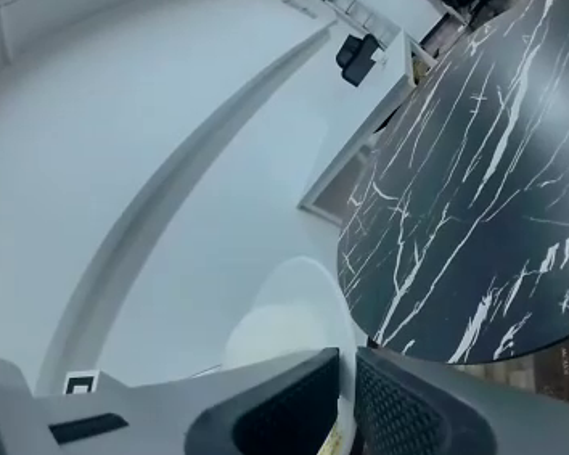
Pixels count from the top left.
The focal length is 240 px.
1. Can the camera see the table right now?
yes
